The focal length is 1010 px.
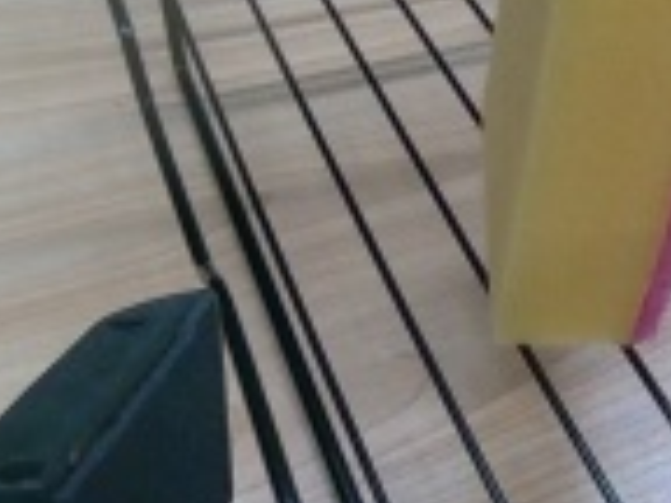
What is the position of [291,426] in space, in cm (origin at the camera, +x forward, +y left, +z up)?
(21.3, 0.9, -3.7)

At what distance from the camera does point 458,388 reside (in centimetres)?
21.8

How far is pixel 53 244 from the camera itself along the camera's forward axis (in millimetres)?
249

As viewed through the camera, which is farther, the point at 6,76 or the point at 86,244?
the point at 6,76

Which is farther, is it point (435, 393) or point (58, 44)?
point (58, 44)

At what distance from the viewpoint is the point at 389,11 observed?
313mm

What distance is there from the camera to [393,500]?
7.89 inches

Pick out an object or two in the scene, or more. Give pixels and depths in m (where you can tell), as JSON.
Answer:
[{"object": "wire rack", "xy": [575, 444]}, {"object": "sponge", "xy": [659, 25], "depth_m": 0.130}]

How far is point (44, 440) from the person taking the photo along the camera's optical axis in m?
0.07

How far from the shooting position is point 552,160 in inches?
5.90

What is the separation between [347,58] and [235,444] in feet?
0.43

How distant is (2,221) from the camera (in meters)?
0.26

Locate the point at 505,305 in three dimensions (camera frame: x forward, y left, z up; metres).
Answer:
(0.175, -0.030, -0.010)

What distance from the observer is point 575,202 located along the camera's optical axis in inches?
6.11

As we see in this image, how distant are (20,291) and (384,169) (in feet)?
0.30

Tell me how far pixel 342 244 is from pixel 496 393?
0.06 meters

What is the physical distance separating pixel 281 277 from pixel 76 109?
0.08 m

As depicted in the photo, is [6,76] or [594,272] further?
[6,76]
